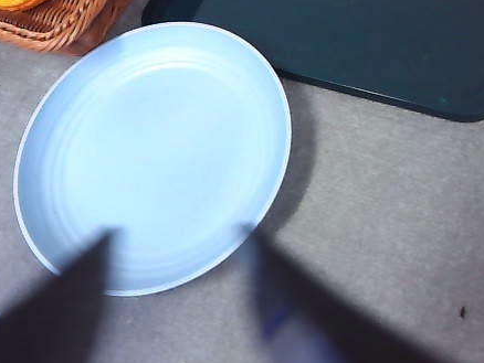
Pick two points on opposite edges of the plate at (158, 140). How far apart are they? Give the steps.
Physical size ≈ 19.3 cm
Opposite edges: (46, 265), (257, 53)
Size in pixels = √((257 − 46)² + (265 − 53)²) = 299 px
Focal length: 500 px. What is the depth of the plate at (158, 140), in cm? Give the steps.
Depth = focal length × physical size ÷ size in pixels = 500 × 19.3 ÷ 299 = 32.3 cm
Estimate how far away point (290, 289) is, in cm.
8.7
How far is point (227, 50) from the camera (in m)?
0.350
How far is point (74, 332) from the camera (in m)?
0.086
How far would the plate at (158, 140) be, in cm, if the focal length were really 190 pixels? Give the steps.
Depth = focal length × physical size ÷ size in pixels = 190 × 19.3 ÷ 299 = 12.3 cm
